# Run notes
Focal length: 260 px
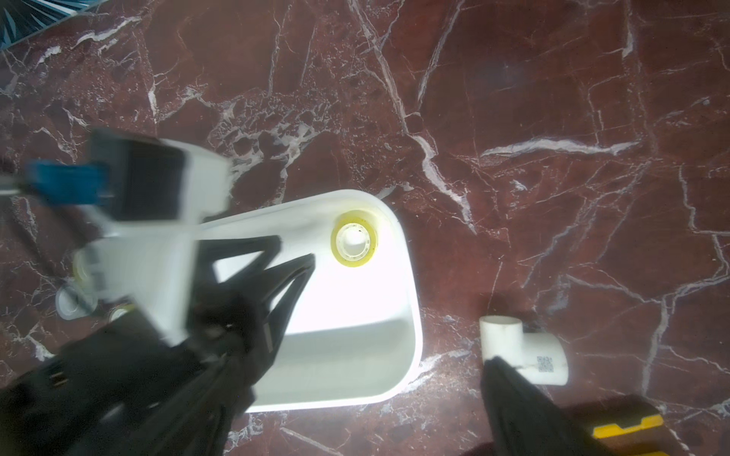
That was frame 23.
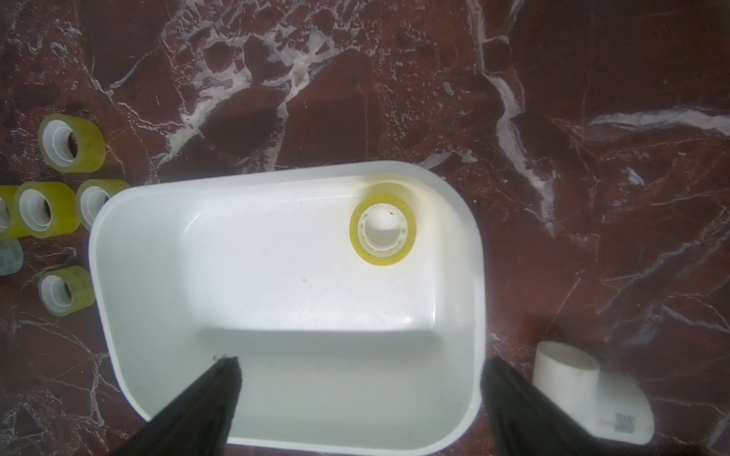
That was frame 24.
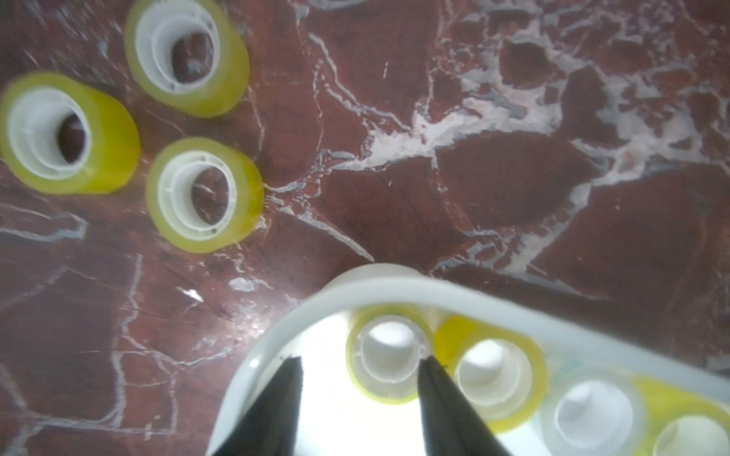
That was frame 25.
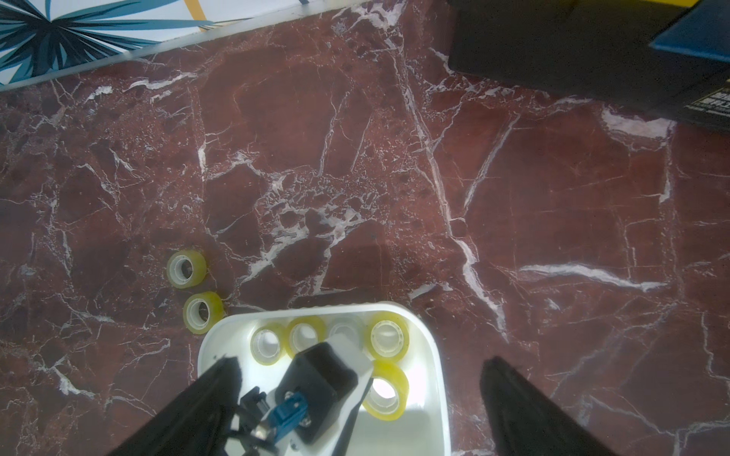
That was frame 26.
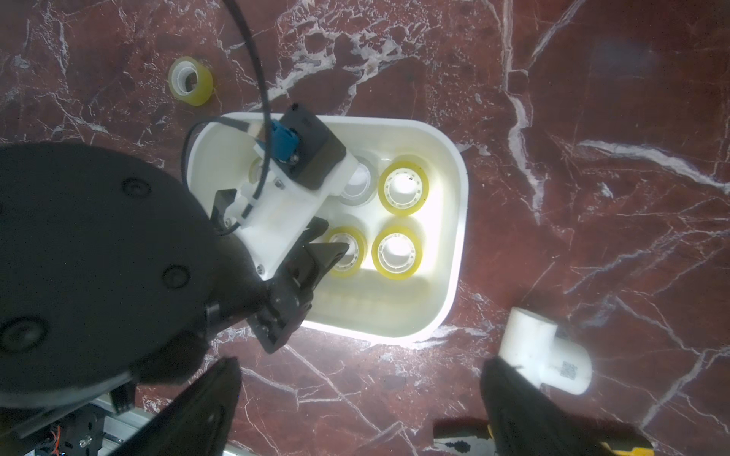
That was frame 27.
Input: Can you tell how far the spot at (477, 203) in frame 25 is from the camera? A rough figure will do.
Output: Around 128 millimeters.
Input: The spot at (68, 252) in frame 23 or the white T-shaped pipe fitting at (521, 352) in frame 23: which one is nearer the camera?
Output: It's the white T-shaped pipe fitting at (521, 352) in frame 23.
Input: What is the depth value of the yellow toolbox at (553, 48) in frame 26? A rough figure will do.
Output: It's about 218 millimeters away.
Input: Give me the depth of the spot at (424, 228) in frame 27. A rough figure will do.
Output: About 256 millimeters.
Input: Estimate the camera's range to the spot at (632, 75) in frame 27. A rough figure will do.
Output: 219 millimeters or so.
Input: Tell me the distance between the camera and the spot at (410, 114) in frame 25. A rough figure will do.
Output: 125 millimeters or so.
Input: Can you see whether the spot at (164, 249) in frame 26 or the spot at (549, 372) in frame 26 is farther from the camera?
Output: The spot at (164, 249) in frame 26.
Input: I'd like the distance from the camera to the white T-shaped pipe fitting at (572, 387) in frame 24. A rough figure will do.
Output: That's 165 millimeters.
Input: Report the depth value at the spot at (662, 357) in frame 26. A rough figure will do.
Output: Roughly 249 millimeters from the viewpoint.
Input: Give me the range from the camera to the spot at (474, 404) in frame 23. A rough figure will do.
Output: That's 251 millimeters.
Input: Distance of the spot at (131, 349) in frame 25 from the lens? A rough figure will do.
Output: It's roughly 138 millimeters from the lens.
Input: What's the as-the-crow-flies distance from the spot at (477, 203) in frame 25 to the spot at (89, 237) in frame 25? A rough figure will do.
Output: Estimated: 200 millimeters.
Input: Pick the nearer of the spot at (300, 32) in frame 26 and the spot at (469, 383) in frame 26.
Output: The spot at (469, 383) in frame 26 is closest.
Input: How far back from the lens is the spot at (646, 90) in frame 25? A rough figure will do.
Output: Estimated at 122 millimeters.
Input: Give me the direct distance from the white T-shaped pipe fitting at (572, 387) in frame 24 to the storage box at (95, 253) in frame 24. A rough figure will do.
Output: My estimate is 323 millimeters.
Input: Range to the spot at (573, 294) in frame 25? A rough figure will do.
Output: About 131 millimeters from the camera.
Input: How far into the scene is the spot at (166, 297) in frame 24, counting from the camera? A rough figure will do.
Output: Around 218 millimeters.
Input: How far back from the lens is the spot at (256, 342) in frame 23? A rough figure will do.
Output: Looks like 155 millimeters.
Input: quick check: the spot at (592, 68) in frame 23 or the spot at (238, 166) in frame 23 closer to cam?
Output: The spot at (592, 68) in frame 23.
